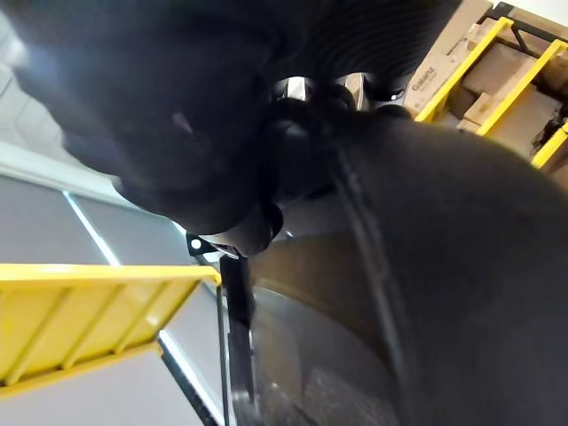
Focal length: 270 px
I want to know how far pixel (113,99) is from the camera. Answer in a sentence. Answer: It's about 4.6 centimeters away.
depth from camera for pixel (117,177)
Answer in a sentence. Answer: The depth is 6.3 centimeters.
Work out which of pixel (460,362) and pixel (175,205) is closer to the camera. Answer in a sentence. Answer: Pixel (460,362) sits closer.
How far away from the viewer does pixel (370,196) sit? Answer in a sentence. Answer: The camera is 6.0 centimeters from pixel (370,196).
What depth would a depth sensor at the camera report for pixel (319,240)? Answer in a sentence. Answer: I'd say 7.5 centimeters.
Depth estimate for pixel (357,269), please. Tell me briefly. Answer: Around 6.4 centimeters.
